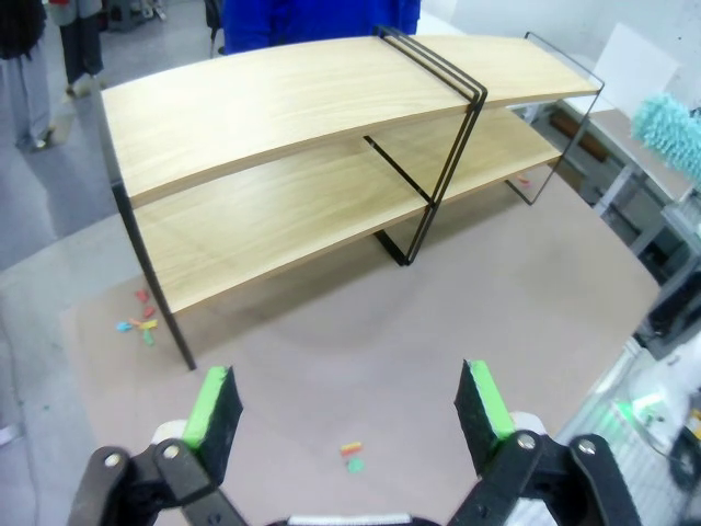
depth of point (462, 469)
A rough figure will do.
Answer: 0.52 metres, roughly.
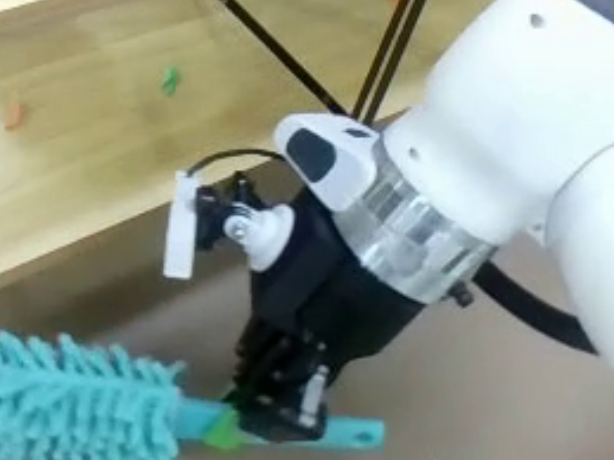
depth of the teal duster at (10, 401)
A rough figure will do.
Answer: 0.51 metres, roughly.
